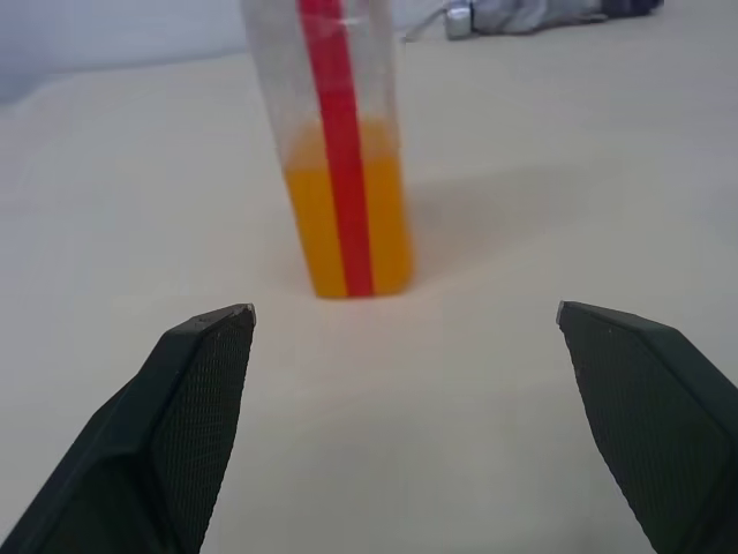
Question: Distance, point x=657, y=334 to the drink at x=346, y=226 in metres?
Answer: 0.114 metres

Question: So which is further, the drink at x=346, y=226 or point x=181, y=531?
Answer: the drink at x=346, y=226

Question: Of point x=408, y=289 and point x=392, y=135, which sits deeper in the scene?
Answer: point x=408, y=289

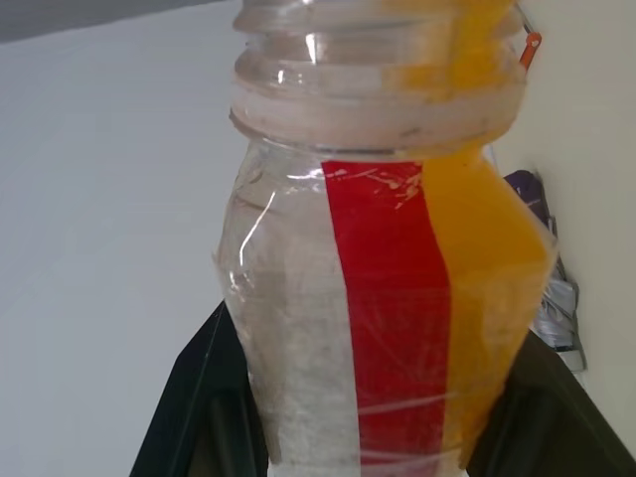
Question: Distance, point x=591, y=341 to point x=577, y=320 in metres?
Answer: 0.027 metres

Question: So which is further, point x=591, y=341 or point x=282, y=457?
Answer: point x=591, y=341

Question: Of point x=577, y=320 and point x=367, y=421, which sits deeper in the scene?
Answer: point x=577, y=320

